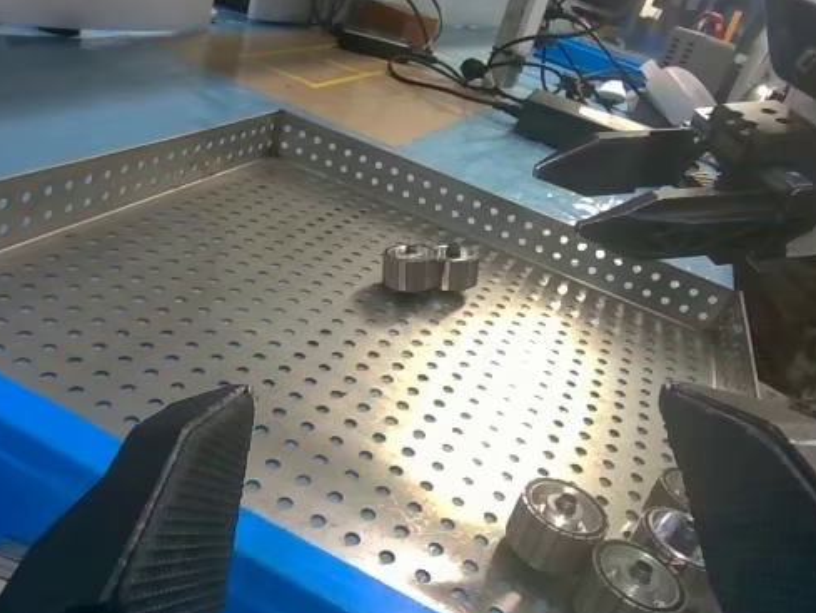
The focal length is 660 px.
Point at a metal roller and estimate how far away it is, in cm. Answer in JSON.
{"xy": [558, 520], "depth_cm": 25.0}
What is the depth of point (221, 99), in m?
0.651
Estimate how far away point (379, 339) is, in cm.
36.5
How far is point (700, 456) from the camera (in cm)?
9.2
